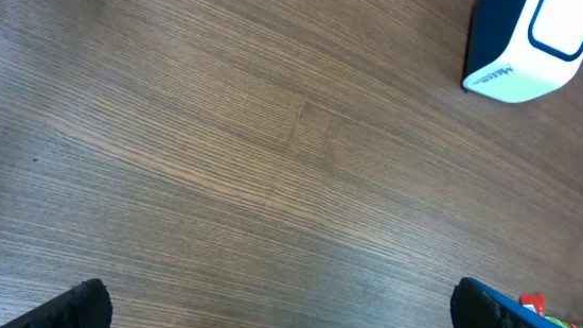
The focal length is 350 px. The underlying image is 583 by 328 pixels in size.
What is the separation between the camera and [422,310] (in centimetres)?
32.5

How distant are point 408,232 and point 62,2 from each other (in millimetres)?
332

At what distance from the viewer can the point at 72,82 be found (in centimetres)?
23.1

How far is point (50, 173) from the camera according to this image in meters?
0.22

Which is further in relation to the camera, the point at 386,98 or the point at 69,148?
the point at 386,98

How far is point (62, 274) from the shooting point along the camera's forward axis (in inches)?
8.70

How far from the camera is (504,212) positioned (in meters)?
0.37

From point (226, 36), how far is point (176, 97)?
0.06 metres

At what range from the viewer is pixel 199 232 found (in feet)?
0.84

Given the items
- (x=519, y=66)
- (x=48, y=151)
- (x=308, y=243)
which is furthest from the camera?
(x=519, y=66)

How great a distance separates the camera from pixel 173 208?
25.0 cm

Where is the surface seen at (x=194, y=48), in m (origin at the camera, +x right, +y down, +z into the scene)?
(-0.074, -0.088, 0.263)

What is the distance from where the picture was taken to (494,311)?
0.08 metres

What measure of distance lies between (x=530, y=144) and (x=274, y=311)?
13.34 inches

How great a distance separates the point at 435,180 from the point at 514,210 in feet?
0.38

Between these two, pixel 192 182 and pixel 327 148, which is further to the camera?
pixel 327 148

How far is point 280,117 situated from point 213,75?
62 mm

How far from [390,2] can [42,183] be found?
1.072ft

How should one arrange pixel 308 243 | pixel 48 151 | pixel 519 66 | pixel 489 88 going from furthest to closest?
pixel 489 88 → pixel 519 66 → pixel 308 243 → pixel 48 151

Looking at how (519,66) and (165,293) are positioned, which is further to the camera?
(519,66)

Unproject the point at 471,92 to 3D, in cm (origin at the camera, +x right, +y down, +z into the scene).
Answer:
(18.7, -7.4, 36.4)

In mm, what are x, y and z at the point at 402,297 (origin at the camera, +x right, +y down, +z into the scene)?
(103, 124, 317)

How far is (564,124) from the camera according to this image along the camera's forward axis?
1.368 feet
